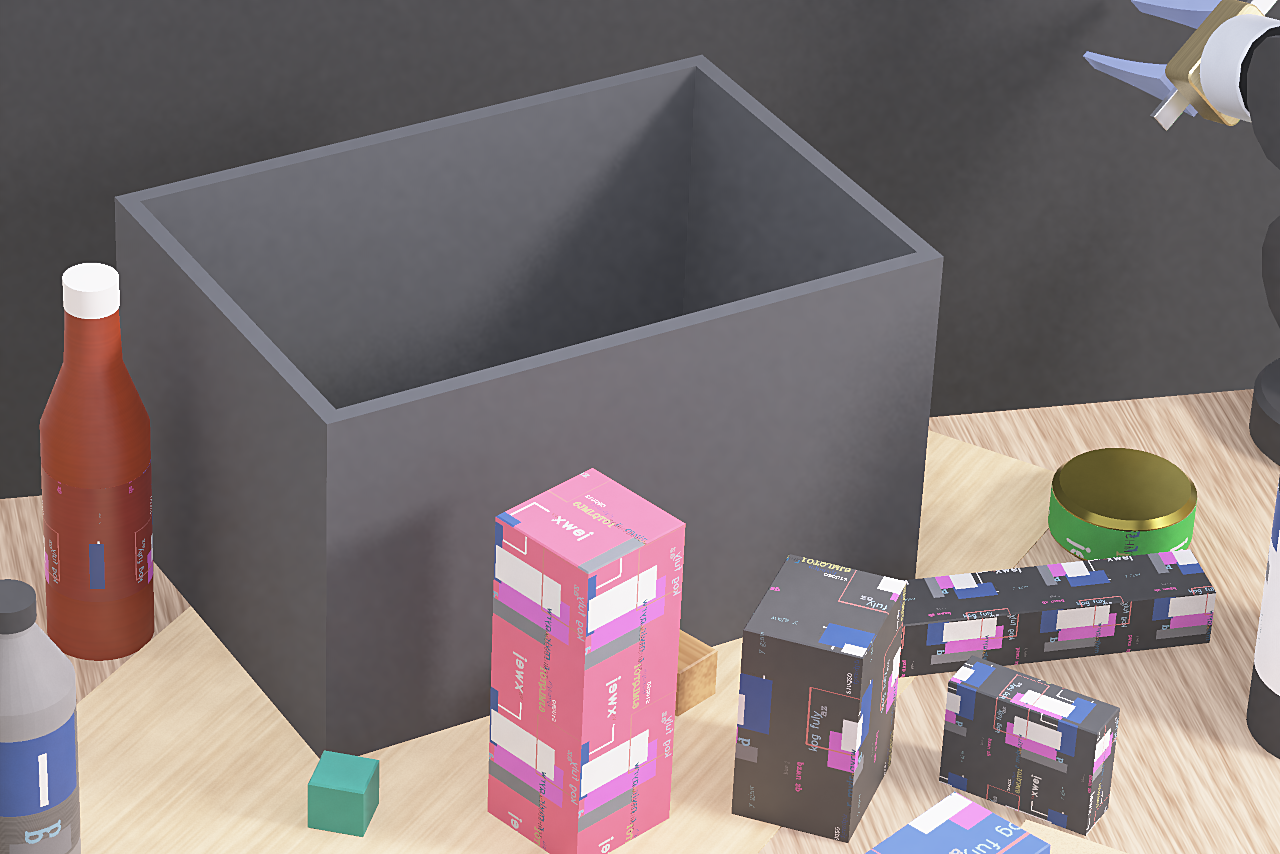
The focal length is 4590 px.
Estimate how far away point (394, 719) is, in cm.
249.0
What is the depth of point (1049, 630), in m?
2.58
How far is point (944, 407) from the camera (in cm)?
313.9
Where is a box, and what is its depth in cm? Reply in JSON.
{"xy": [1055, 612], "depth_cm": 257.1}
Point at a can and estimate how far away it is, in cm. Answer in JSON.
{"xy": [1121, 505], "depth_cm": 266.3}
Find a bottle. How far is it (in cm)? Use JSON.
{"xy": [96, 483], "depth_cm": 249.1}
